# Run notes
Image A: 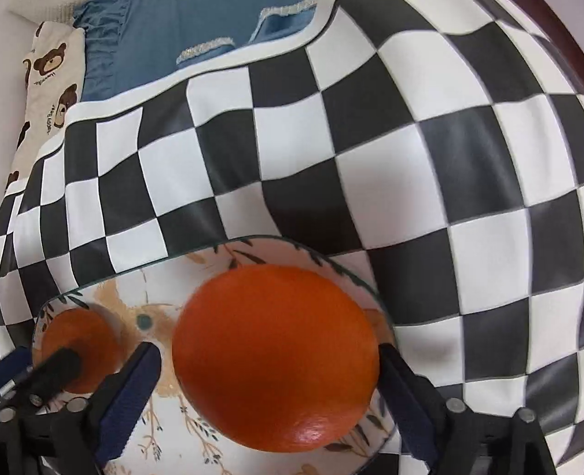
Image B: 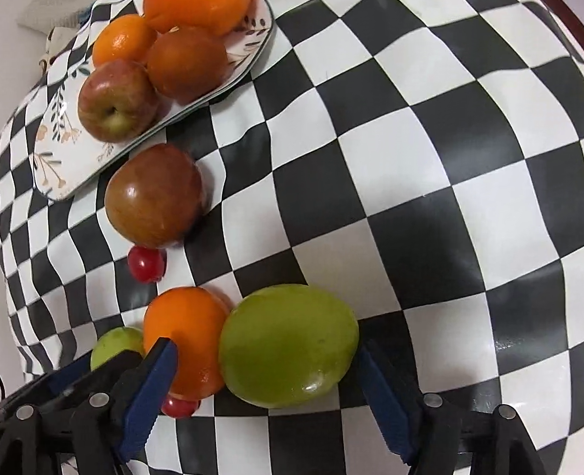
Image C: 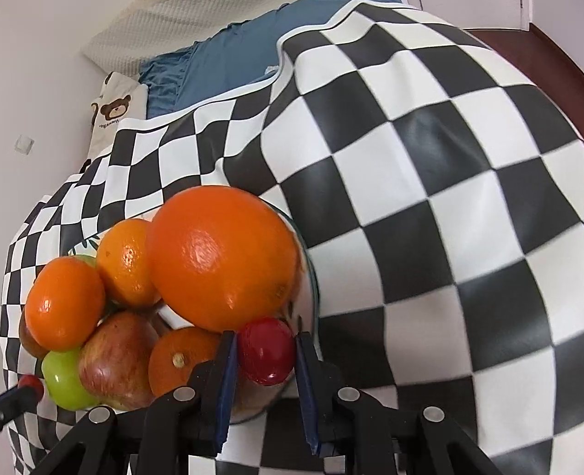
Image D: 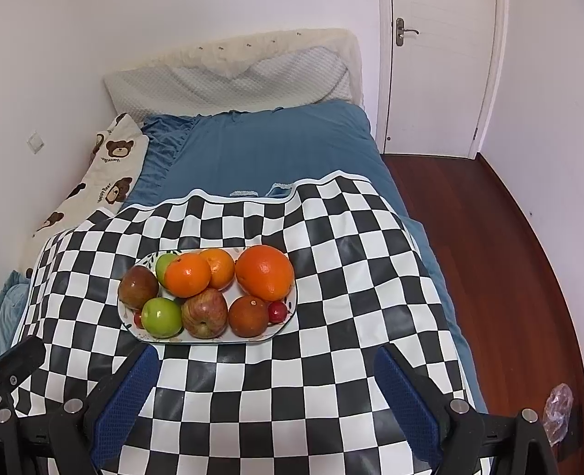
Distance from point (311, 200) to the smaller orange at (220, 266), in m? 0.192 meters.
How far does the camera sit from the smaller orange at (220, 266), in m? 0.396 meters.
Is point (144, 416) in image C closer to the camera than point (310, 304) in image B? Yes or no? Yes.
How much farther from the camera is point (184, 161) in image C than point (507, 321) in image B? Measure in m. 0.144 meters.
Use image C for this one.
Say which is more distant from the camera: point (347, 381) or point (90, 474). Point (347, 381).
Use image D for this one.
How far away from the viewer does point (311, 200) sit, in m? 0.482 meters.
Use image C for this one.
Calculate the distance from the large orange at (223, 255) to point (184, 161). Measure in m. 0.143 meters.
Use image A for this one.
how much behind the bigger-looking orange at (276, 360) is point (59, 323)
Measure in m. 0.041 meters.
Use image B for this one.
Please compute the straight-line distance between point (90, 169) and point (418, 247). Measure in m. 0.253 meters.
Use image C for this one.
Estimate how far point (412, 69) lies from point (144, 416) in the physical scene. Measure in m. 0.200 meters.
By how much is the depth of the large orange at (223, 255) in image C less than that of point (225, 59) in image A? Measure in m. 0.037 meters.
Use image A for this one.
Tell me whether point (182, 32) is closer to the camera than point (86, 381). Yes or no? No.
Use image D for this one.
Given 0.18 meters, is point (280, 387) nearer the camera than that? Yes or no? No.
